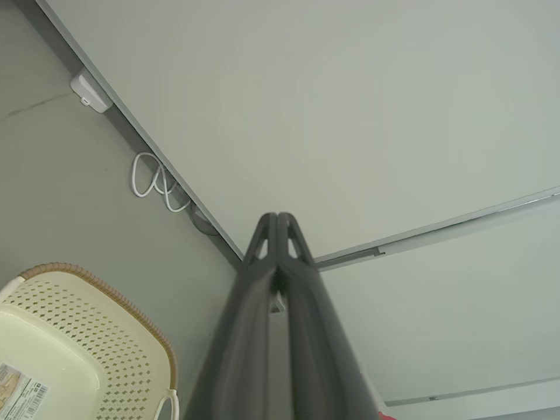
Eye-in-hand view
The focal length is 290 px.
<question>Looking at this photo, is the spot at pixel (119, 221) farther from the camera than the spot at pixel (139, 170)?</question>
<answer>nope</answer>
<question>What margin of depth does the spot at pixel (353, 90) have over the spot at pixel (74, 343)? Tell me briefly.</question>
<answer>About 154 millimetres further away.</answer>
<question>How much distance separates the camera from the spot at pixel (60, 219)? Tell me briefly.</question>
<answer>Somewhere near 531 millimetres.</answer>
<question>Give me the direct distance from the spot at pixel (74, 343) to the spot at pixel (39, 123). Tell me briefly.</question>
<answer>Around 421 millimetres, point to point.</answer>
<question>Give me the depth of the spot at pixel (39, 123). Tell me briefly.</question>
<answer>About 547 millimetres.</answer>
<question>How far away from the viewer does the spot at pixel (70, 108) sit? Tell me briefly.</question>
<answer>Estimated at 622 millimetres.</answer>
